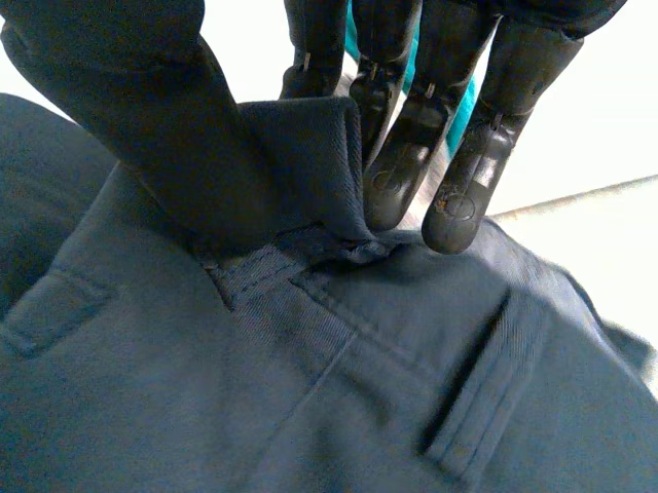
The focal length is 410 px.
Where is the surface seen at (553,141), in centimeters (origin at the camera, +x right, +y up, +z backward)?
(44.6, 20.0, -78.6)

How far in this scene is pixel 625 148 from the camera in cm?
74.1

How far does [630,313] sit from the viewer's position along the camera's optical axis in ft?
1.997

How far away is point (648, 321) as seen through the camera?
1.934 feet

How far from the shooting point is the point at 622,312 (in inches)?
24.23

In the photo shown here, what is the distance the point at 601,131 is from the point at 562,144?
66mm

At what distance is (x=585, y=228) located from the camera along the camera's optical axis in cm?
73.9

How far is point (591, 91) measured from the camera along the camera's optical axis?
74.5 cm

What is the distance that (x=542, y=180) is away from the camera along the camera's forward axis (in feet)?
2.626

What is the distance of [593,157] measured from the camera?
76.4 cm

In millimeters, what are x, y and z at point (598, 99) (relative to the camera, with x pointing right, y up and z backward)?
(507, 268, -744)

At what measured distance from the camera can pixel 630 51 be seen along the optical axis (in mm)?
705

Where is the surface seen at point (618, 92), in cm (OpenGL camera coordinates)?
(53.2, 27.4, -72.9)
